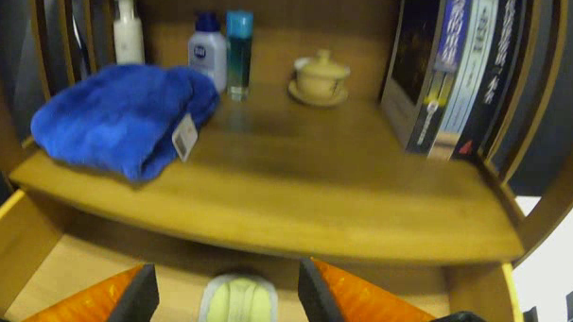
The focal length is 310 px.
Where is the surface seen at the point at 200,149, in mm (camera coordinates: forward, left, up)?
(329, 93, 14)

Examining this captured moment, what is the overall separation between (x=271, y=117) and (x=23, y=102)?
83.1 centimetres

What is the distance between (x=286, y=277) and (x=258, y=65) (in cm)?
38.1

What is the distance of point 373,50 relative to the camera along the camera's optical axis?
1.539ft

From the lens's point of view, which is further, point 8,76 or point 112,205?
point 8,76

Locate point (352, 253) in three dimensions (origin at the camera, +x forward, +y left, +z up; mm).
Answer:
(233, -54, -84)

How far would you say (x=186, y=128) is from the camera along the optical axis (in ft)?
1.031

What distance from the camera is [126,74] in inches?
13.13

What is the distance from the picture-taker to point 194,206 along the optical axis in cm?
25.4

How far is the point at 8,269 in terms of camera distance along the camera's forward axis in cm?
21.2

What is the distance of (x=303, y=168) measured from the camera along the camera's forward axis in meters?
0.322

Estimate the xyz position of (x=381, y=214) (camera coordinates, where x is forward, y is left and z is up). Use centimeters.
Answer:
(27.3, -8.9, -5.7)

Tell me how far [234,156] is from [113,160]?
0.423ft

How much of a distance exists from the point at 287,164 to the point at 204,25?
0.852 ft

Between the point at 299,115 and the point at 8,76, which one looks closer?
the point at 299,115

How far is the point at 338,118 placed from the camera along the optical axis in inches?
17.21

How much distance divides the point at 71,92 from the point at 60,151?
3.46 inches

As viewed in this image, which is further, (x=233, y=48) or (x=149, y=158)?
(x=233, y=48)

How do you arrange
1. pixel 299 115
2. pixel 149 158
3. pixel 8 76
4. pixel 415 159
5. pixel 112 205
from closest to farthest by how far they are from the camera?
pixel 112 205 → pixel 149 158 → pixel 415 159 → pixel 299 115 → pixel 8 76

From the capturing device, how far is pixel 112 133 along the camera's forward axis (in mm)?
242

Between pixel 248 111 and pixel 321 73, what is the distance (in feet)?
0.395

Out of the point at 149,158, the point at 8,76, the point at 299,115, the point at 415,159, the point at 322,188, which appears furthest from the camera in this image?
the point at 8,76

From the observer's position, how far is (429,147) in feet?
1.197
